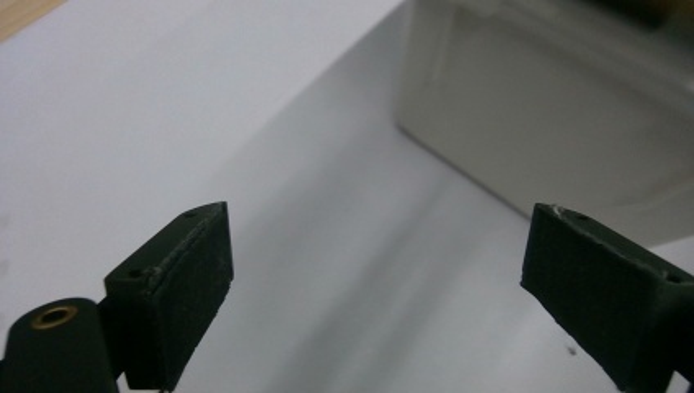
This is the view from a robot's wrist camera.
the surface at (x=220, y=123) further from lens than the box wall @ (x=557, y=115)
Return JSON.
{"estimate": true}
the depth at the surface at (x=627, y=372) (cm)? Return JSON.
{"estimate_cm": 7}
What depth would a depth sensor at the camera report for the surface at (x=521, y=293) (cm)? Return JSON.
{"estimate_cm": 20}
